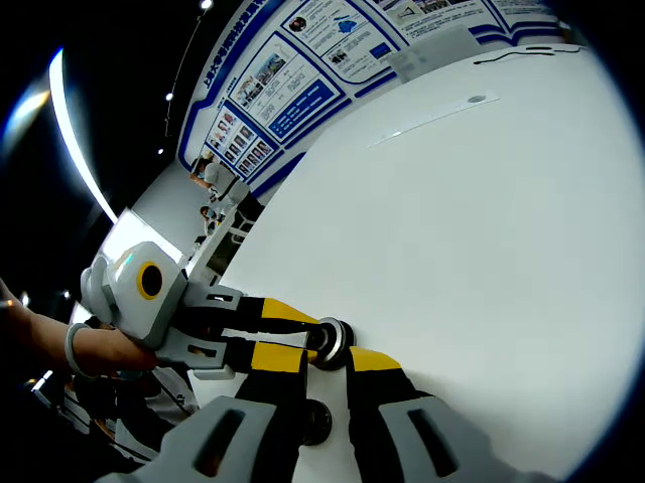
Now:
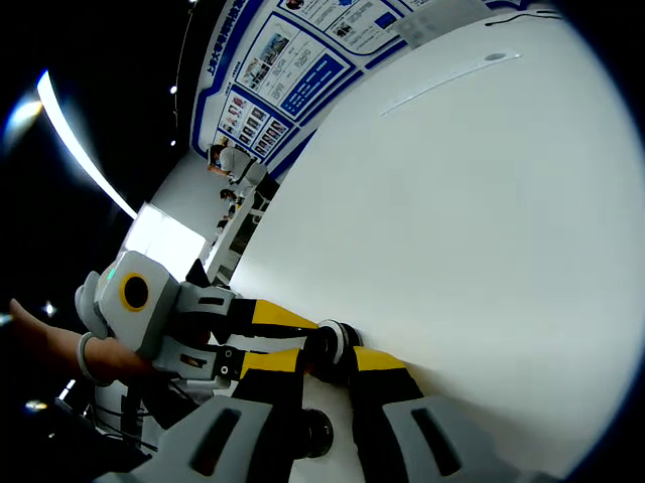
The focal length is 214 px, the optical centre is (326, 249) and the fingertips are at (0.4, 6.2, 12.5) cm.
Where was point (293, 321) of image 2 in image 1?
[298, 317]
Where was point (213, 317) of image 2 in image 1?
[222, 312]
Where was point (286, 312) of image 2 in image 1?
[291, 309]
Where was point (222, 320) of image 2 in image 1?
[231, 315]
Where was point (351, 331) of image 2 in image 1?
[348, 328]
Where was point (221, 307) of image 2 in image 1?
[230, 303]
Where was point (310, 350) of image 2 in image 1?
[311, 343]
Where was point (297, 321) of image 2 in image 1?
[301, 317]
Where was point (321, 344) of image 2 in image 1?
[321, 337]
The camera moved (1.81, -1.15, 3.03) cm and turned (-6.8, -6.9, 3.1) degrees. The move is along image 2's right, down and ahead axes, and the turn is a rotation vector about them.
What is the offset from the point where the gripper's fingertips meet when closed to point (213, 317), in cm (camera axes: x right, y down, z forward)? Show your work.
Match in image 1: (222, 312)
Lens distortion: noticeable, but triangulation still works here
With the camera's turn undone = (222, 312) rotated by (6.8, 6.9, -3.1) degrees = (257, 287)
Parallax in x = 257 − 213 = 44 px
Pixels from centre = 257 − 326 = -69 px
Depth = (focal length × move right − pixels from centre × move ahead) / parallax = (214 × 1.81 − (-69) × 3.03) / 44 = (387.34 − (-209.07)) / 44 = 596.41 / 44 = 13.6 cm
Right of the camera ≈ -8.4 cm
Down from the camera ≈ 5.0 cm
From the fingertips = (right, down, depth) − fingertips = (-8.4, 5.0, 13.6) − (0.4, 6.2, 12.5) = (-8.8, -1.2, 1.1) cm
Between the fingers? no
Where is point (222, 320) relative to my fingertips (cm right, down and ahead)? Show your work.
Match in image 1: (231, 315)
Lens distortion: noticeable, but triangulation still works here
With the camera's turn undone = (231, 315) rotated by (6.8, 6.9, -3.1) degrees = (265, 290)
Parallax in x = 265 − 222 = 43 px
Pixels from centre = 265 − 326 = -61 px
Depth = (focal length × move right − pixels from centre × move ahead) / parallax = (214 × 1.81 − (-61) × 3.03) / 43 = (387.34 − (-184.83)) / 43 = 572.17 / 43 = 13.3 cm
Right of the camera ≈ -7.4 cm
Down from the camera ≈ 5.1 cm
From the fingertips = (right, down, depth) − fingertips = (-7.4, 5.1, 13.3) − (0.4, 6.2, 12.5) = (-7.8, -1.1, 0.8) cm
Between the fingers? no
